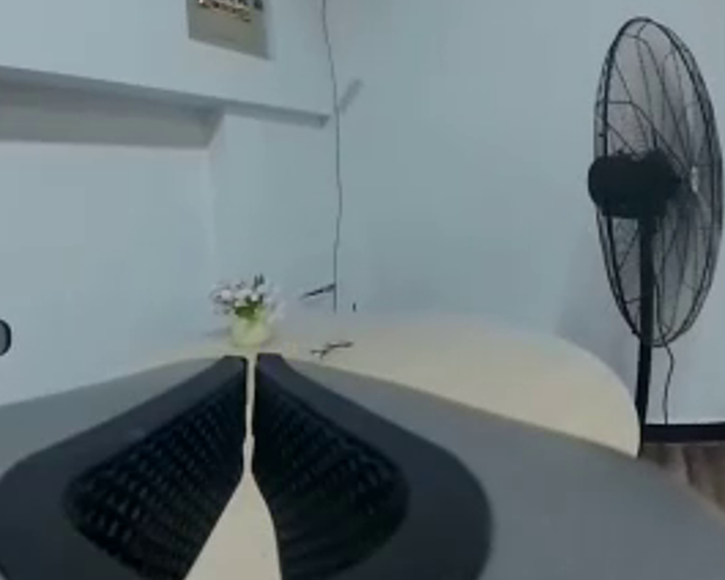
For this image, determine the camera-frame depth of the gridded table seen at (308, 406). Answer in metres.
not in the image

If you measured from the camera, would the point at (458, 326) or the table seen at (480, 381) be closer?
the table seen at (480, 381)

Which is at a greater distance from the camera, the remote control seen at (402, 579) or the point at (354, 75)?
not in view

